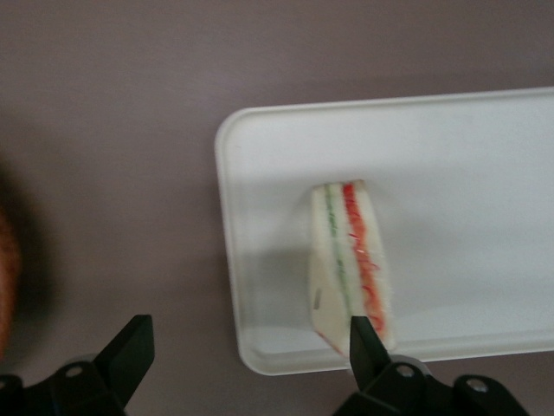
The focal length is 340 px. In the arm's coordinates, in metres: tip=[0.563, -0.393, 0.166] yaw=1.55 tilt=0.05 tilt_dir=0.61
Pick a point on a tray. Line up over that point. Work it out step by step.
Tray: at (456, 168)
Going straight down, the gripper lands at: (260, 233)
Error right in the image ≈ 0.185 m
Error up in the image ≈ 0.059 m
Image right, in the arm's axes = (cos(yaw), sin(yaw)) = (cos(1.55), sin(1.55)) = (0.021, 1.000)
Image up, in the arm's axes = (-sin(yaw), cos(yaw)) = (-1.000, 0.021)
Move = error right · image right + error up · image up = 0.185 · (0.021, 1.000) + 0.059 · (-1.000, 0.021) = (-0.055, 0.186) m
New position = tip + move = (0.563, -0.393) + (-0.055, 0.186) = (0.508, -0.207) m
Distance to move = √((-0.055)² + 0.186²) = 0.194 m
Lined up before moving (within 0.02 m)? 0.194 ≥ 0.02, so no
